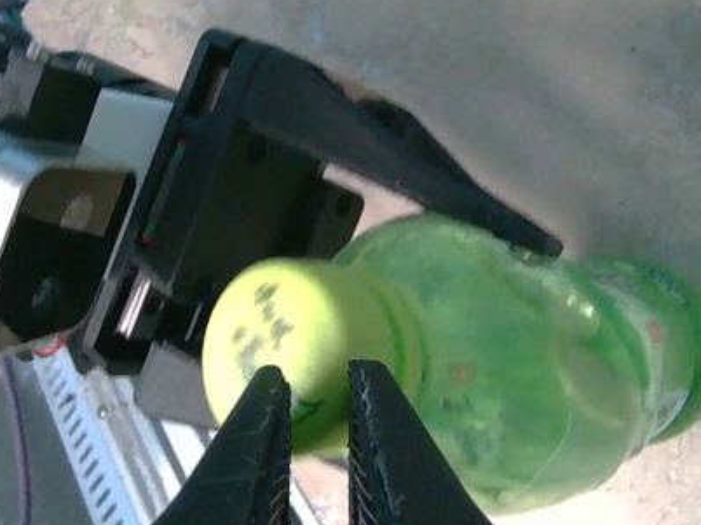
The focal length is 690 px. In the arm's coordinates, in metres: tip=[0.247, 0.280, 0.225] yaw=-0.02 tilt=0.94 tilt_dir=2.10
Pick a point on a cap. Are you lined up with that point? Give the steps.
Cap: pixel (278, 346)
Spot straight below the gripper: (321, 399)
Gap right in the picture ≈ -0.007 m
Gap up in the picture ≈ 0.008 m
Picture right, in the arm's axes = (cos(yaw), sin(yaw)) = (cos(-0.02), sin(-0.02)) = (1.000, -0.020)
Picture up, in the arm's axes = (-sin(yaw), cos(yaw)) = (0.020, 1.000)
Move = gap right · picture right + gap up · picture up = -0.007 · (1.000, -0.020) + 0.008 · (0.020, 1.000) = (-0.007, 0.008) m
Target = tip + move = (0.247, 0.280) + (-0.007, 0.008) = (0.240, 0.288) m
Length of the move = √((-0.007)² + 0.008²) = 0.011 m
Lined up (within 0.02 m)? 0.011 < 0.02, so yes
